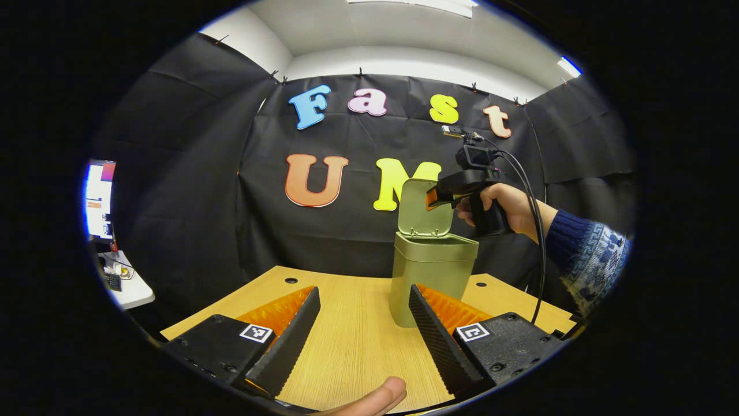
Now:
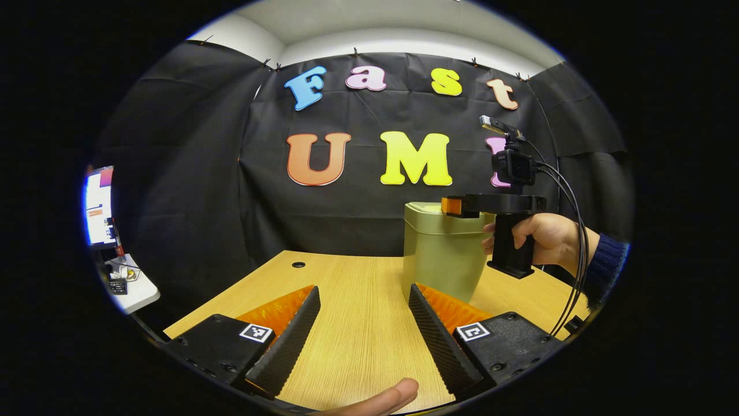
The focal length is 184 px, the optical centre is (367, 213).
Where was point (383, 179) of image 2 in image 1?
[376, 205]
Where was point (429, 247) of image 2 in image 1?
[416, 270]
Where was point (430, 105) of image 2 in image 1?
[427, 133]
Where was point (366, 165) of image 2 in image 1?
[360, 190]
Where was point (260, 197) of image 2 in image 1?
[256, 212]
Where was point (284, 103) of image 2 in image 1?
[287, 120]
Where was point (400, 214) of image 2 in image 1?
[391, 240]
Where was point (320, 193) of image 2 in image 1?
[315, 214]
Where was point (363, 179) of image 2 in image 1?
[357, 204]
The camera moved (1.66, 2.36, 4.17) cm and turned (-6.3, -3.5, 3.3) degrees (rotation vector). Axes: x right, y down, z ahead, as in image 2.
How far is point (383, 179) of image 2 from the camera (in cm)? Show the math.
In image 1: (376, 205)
Lens distortion: small
Without the rotation = (376, 205) rotated by (6.3, 3.5, -3.3) degrees = (386, 184)
Shift in y = 184 − 179 = 5 px, too small to triangulate
Depth by eye ≈ 76.8 cm
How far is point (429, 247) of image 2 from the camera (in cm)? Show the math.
In image 1: (416, 270)
Lens distortion: too large to triangulate
Depth by eye ≈ 32.2 cm
